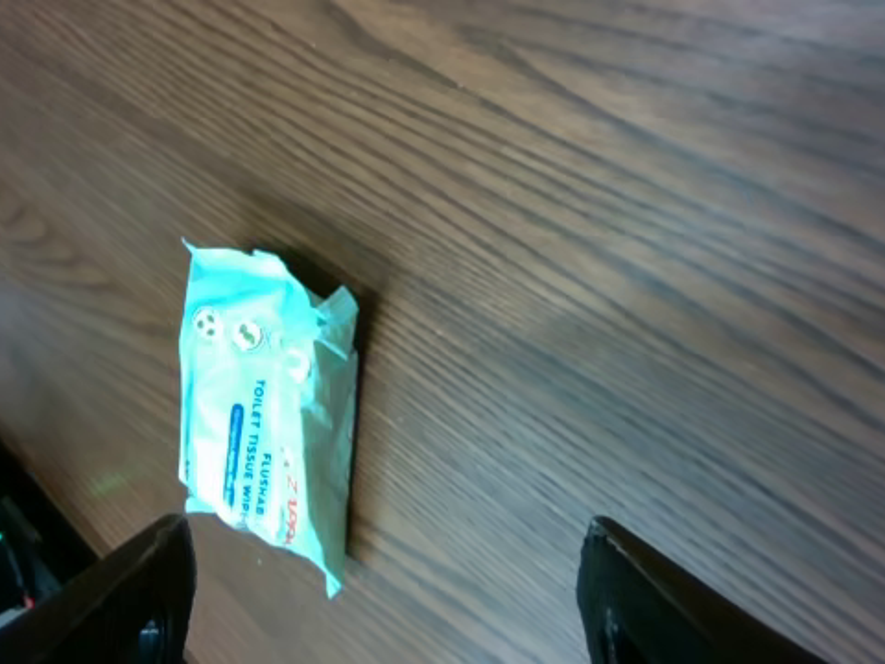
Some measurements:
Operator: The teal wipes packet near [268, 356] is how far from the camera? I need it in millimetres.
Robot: Roughly 208 mm
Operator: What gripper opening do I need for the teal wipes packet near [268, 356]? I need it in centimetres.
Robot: Roughly 6.4 cm
